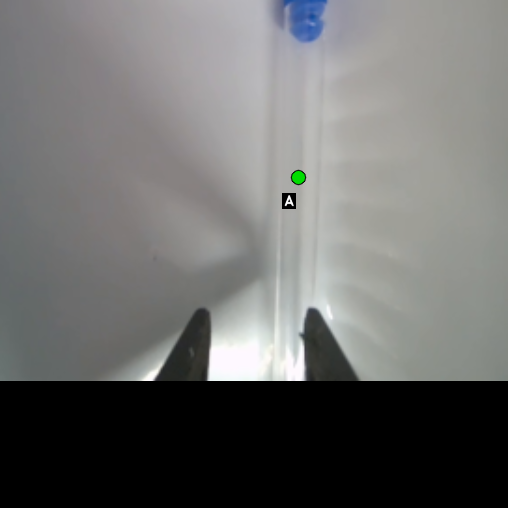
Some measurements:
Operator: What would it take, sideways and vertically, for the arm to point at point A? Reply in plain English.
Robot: To line the gripper up with point A, it should move 0.018 m right and 0.030 m up.
